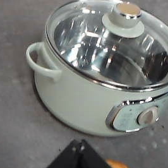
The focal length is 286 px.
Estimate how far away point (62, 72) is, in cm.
42.2
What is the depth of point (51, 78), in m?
0.429
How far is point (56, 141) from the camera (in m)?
0.482
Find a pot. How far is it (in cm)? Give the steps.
Position in the image: (86, 100)
Endpoints: (44, 30), (165, 104)
Size in pixels = sqrt((165 - 44)^2 + (104 - 30)^2) = 142 px
Real size: about 22.2 cm
Depth = focal length * real size / size in pixels = 286 * 22.2 / 142 = 44.7 cm
